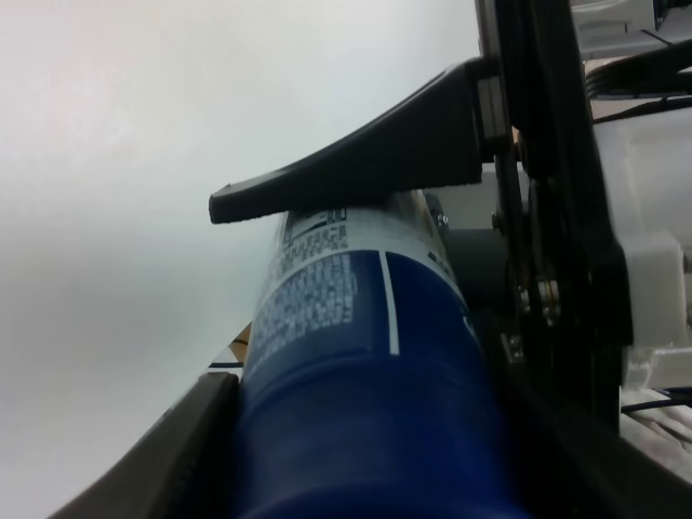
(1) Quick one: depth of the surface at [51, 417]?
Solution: 13.8 inches
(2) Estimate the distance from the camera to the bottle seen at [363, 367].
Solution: 3.5 inches
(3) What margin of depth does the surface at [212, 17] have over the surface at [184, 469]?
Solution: 13.3 inches
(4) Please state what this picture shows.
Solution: The picture shows a close view of a dark blue container with a printed label beside a black mechanical gripper, against a pale, plain surface.
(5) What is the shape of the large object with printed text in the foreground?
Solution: Roughly cylindrical
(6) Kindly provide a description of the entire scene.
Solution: A dark blue container with small pale printed text occupies the lower centre, with a black gripper finger extending across its far end. A plain, pale surface fills much of the left side. On the right, black mechanical parts with metal fasteners stand in front of white equipment and dark cables.
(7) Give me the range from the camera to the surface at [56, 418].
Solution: 13.9 inches
